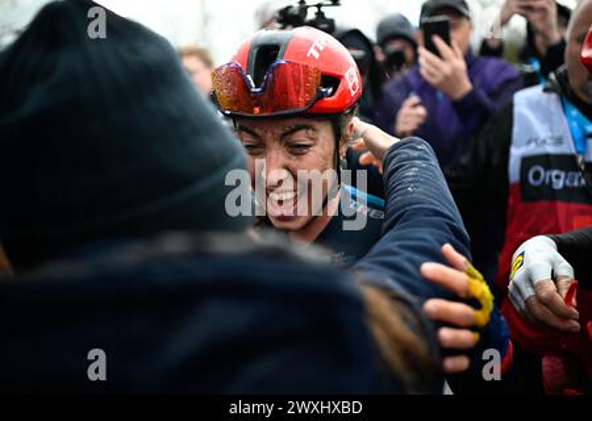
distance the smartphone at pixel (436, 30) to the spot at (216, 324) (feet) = 7.9
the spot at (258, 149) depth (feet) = 8.7
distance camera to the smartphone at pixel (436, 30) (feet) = 12.2
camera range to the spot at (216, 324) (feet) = 4.9
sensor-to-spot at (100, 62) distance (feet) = 5.3
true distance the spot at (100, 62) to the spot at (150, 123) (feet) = 0.4
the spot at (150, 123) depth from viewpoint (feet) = 5.3
